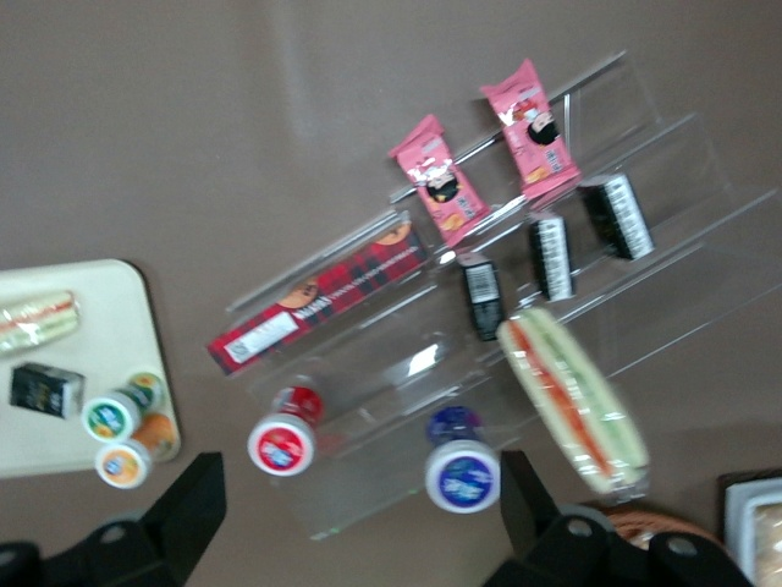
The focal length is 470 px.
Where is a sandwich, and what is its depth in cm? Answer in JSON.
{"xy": [37, 321], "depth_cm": 57.0}
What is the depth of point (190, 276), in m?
0.561
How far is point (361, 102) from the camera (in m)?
0.517
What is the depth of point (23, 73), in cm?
51.7
